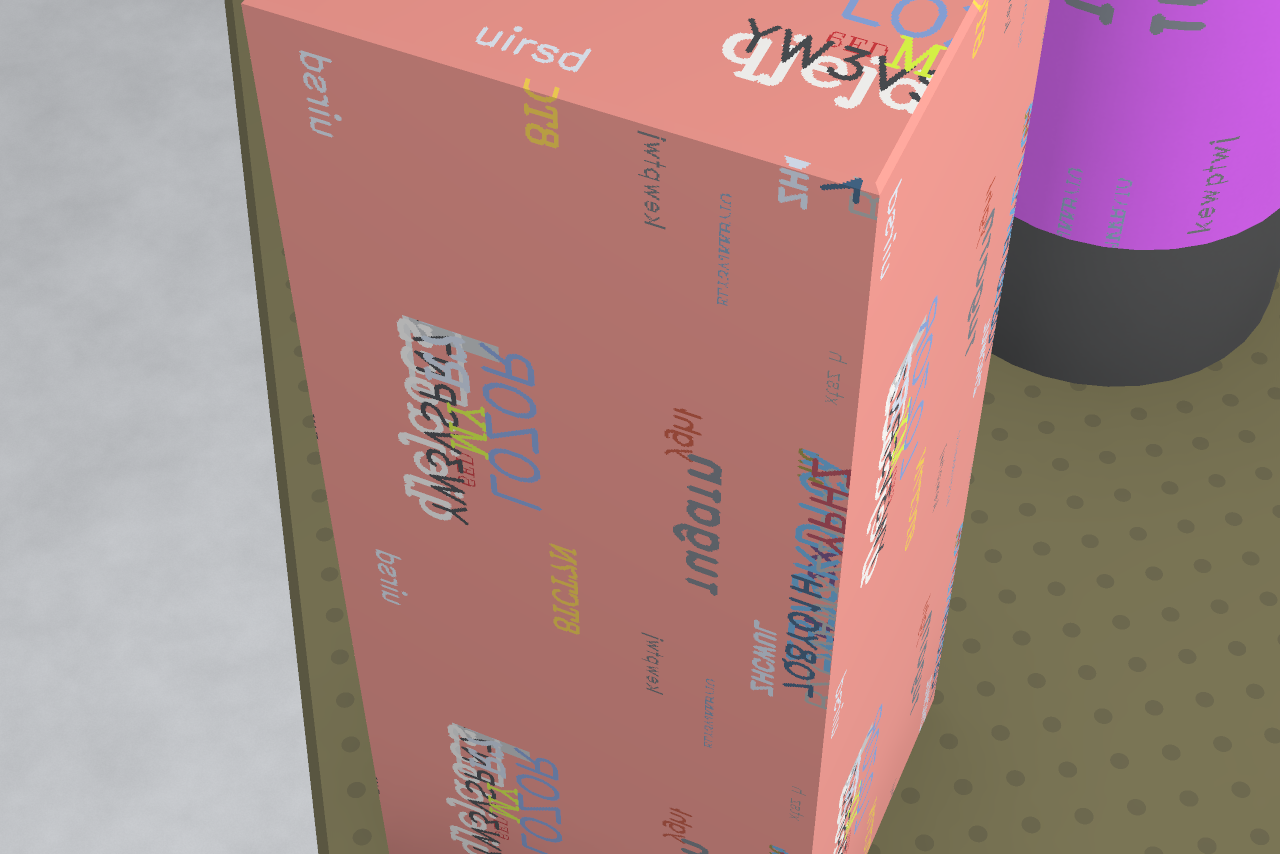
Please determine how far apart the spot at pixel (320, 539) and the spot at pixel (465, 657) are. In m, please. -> 0.114
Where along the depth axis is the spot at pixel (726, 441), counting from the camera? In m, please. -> 0.283
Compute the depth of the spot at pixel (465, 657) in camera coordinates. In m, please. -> 0.347
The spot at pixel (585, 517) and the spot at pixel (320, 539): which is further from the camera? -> spot at pixel (320, 539)
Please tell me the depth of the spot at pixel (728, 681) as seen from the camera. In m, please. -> 0.321
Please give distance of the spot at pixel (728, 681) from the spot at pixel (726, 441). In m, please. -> 0.051
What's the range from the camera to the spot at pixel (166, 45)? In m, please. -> 1.645
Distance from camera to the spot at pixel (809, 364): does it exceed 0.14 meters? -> yes
